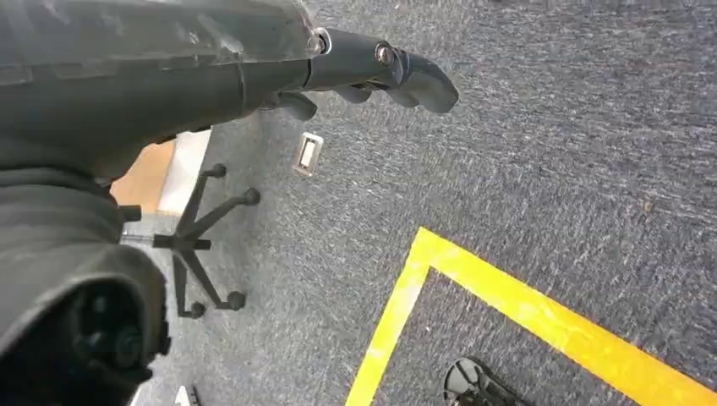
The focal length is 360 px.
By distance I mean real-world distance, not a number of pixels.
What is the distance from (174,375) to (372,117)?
54.01 inches

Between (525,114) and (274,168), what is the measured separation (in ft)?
2.523

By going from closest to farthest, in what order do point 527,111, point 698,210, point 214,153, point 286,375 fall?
point 698,210, point 527,111, point 286,375, point 214,153

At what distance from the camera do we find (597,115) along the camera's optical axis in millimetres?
485

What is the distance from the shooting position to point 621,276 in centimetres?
43.8

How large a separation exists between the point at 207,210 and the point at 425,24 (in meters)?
1.106

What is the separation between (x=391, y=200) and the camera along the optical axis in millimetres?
746

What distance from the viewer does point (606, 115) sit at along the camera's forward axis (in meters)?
0.477

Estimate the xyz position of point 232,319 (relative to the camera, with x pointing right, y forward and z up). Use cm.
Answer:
(-43.1, 118.0, -37.4)

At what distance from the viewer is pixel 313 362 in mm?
864

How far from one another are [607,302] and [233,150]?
1.256 metres

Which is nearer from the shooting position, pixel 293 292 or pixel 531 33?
pixel 531 33

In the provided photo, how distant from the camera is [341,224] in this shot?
85.0cm

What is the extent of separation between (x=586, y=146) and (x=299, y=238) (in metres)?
0.694

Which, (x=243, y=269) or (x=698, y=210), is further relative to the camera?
(x=243, y=269)

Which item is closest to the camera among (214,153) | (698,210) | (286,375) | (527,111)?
(698,210)

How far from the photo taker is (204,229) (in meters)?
1.160

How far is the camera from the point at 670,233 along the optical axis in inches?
16.13

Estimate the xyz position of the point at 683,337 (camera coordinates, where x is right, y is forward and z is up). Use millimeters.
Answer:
(347, 389, -145)

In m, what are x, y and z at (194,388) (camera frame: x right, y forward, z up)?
(-0.621, 1.312, -0.672)

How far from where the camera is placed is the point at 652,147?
1.426ft

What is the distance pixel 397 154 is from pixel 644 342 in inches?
19.56
